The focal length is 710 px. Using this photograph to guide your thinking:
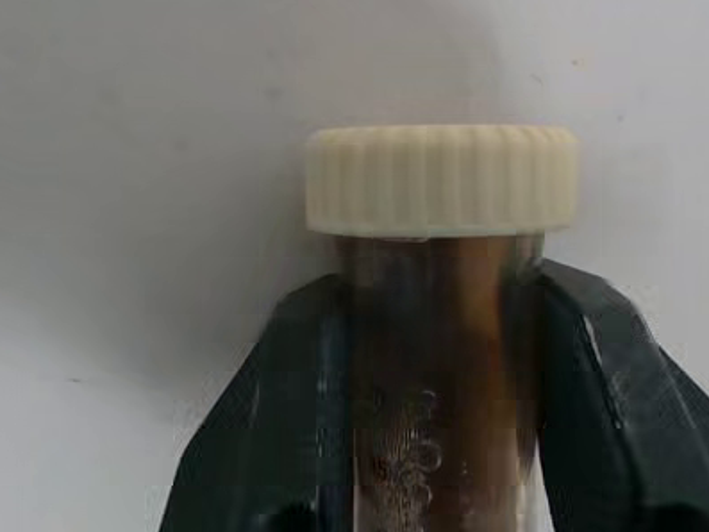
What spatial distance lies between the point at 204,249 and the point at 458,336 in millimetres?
38

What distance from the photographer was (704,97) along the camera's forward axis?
112mm

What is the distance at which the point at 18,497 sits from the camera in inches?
3.96

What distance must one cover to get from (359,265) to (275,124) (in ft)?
0.081

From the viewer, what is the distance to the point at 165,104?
0.094 m

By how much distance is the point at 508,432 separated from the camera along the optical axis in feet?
0.287

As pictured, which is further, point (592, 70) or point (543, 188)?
point (592, 70)

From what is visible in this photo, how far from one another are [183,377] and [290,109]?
0.134 ft

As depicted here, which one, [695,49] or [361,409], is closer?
[361,409]

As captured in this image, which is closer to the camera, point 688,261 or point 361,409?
point 361,409

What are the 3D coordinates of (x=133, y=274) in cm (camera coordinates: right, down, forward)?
(-3.0, 0.1, 9.7)

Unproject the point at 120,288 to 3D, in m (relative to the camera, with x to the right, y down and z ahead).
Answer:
(-0.032, 0.003, 0.098)

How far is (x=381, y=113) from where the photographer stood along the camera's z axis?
0.325ft

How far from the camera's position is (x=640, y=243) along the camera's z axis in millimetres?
113

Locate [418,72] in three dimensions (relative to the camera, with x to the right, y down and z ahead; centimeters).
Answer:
(0.9, -2.8, 9.9)

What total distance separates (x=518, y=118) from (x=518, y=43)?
0.44 inches

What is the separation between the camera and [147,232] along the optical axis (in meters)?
0.097

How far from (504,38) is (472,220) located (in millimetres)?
38

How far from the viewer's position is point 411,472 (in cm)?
8.7

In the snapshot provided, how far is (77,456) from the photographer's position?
10.1 centimetres

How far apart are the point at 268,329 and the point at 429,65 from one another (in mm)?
45
